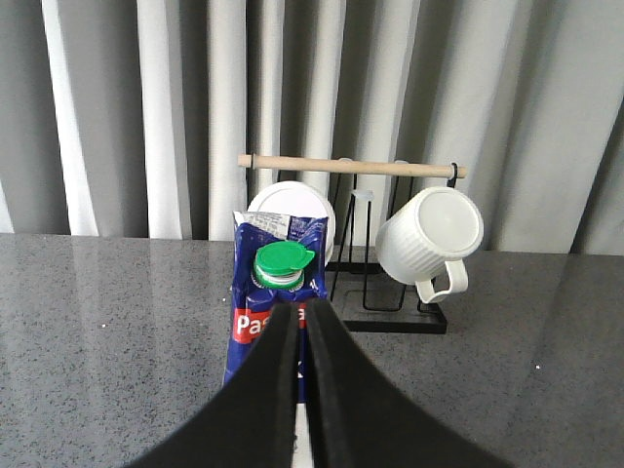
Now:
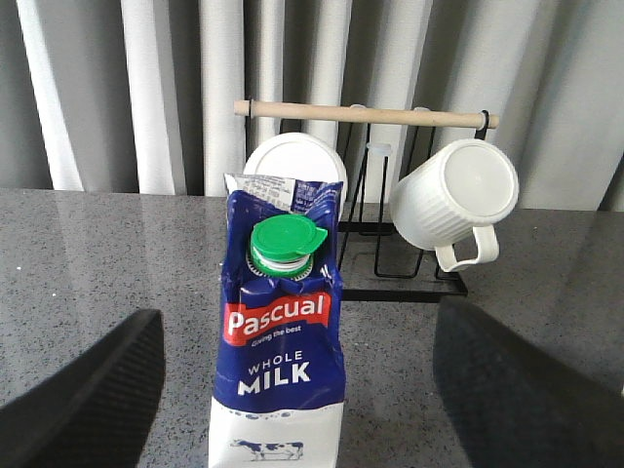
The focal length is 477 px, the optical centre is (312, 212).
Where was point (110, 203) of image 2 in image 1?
[123, 246]
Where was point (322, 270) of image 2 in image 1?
[311, 283]
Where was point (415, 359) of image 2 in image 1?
[400, 381]
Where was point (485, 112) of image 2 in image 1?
[454, 164]
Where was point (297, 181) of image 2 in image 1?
[292, 217]
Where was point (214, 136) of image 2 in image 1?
[218, 185]
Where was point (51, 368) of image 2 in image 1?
[72, 388]
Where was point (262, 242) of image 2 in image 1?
[264, 261]
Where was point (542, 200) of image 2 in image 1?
[517, 243]
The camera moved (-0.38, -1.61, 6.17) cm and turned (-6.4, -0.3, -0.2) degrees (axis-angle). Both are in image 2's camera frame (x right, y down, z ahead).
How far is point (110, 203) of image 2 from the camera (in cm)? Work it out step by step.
Same point in image 1: (123, 246)
Lens distortion: small
Corrected for the turn = (123, 246) rotated by (6.4, 0.3, 0.2) degrees = (126, 192)
Parallax in x = 126 - 110 = 16 px
Pixels from centre = 126 - 312 = -186 px
Depth = (focal length · move right - pixels from centre · move ahead) / parallax = (477 · (-0.38) - (-186) · 6.17) / 16 = (-181.26 - (-1147.62)) / 16 = 966.36 / 16 = 60.4 cm
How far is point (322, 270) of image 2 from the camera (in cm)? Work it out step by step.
Same point in image 1: (311, 283)
Lens distortion: small
Corrected for the turn = (311, 283) rotated by (6.4, 0.3, 0.2) degrees = (313, 229)
Parallax in y = 229 - 270 = -41 px
Pixels from centre = 229 - 212 = 17 px
Depth = (focal length · move down - pixels from centre · move ahead) / parallax = (477 · (-1.61) - 17 · 6.17) / (-41) = (-767.97 - 104.89) / (-41) = -872.86 / (-41) = 21.3 cm
